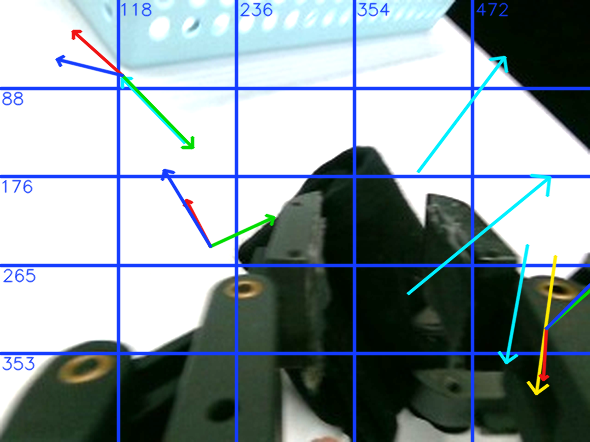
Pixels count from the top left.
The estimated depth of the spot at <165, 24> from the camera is 17.2cm.
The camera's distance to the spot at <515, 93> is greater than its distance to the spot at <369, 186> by 23.7cm.
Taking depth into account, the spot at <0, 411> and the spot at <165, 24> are 14.6cm apart.
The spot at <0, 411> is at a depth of 10.8cm.
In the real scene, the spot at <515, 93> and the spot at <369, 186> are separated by 31.5cm, point to point.
